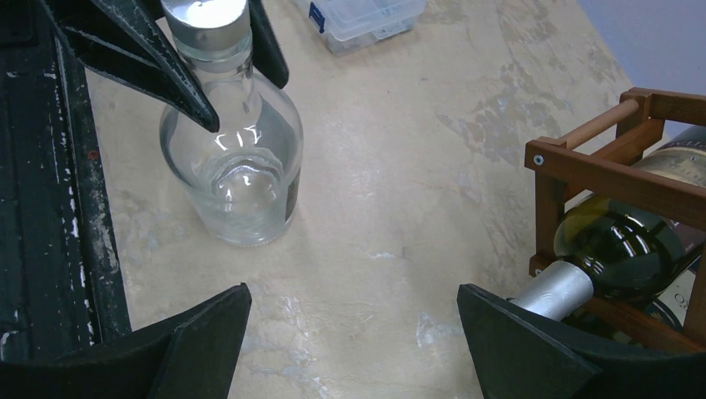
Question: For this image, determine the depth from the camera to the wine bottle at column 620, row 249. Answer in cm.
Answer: 22.4 cm

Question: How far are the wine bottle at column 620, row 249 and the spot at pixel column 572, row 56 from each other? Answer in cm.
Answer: 42.7 cm

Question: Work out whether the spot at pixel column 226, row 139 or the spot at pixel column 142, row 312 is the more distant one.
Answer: The spot at pixel column 142, row 312

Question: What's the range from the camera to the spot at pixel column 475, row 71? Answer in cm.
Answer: 48.3 cm

